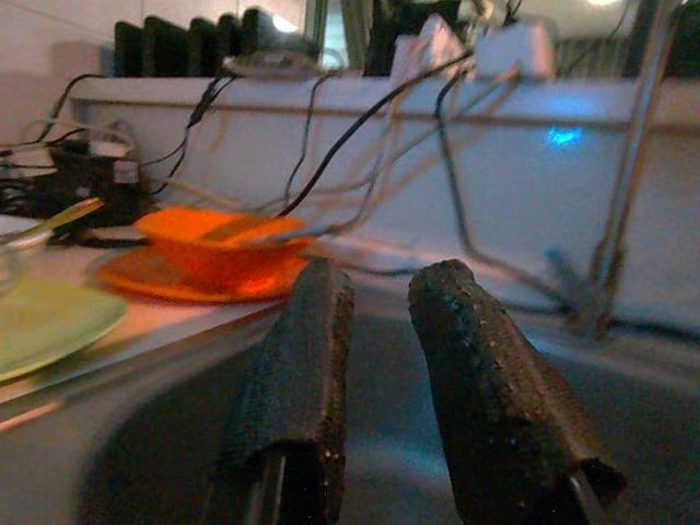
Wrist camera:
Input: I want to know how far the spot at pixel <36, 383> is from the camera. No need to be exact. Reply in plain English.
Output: From the lens, the spot at pixel <36, 383> is about 241 millimetres away.
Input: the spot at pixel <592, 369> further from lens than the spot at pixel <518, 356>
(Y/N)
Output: Y
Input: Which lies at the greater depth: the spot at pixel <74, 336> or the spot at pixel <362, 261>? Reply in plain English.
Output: Between the spot at pixel <362, 261> and the spot at pixel <74, 336>, the one that lies farther from the camera is the spot at pixel <362, 261>.
